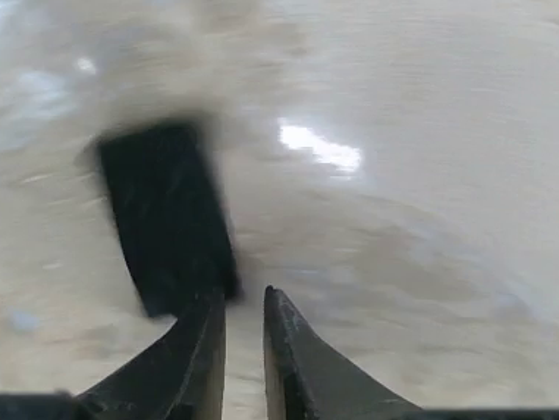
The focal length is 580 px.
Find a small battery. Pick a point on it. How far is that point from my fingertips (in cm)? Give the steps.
Where the fingertips would meet: pixel (242, 301), depth ~ 14.9 cm
Small battery: pixel (159, 178), depth ~ 14.1 cm
Forward = object depth - fingertip depth = 14.1 - 14.9 = -0.8 cm
Right of the fingertips ~ -2.0 cm
Down from the fingertips ~ -3.1 cm
Distance = sqrt(forward**2 + right**2 + down**2) = sqrt((-0.8)**2 + (-2.0)**2 + (-3.1)**2) = 3.8 cm
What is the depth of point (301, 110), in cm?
13.7
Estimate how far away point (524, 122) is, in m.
0.14
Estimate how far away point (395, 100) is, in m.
0.14
